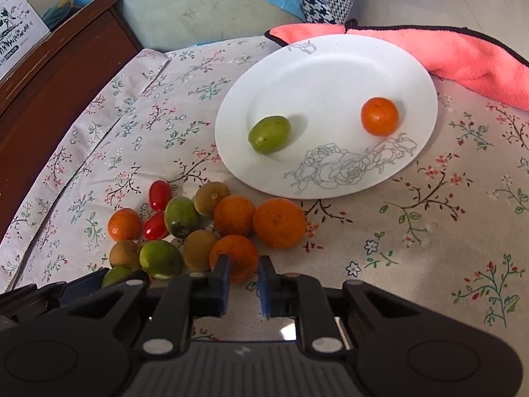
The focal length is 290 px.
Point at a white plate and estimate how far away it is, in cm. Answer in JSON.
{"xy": [319, 82], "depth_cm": 25.9}
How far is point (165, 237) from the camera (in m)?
0.232
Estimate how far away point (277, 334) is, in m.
0.160
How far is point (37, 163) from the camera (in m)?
0.349
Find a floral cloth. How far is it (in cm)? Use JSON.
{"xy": [457, 235], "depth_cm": 14.5}
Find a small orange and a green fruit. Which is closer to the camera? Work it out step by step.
Small orange: at (380, 113), depth ~ 18.2 cm
Green fruit: at (270, 134), depth ~ 21.9 cm
Depths: 18.2 < 21.9
Closer to the camera: small orange
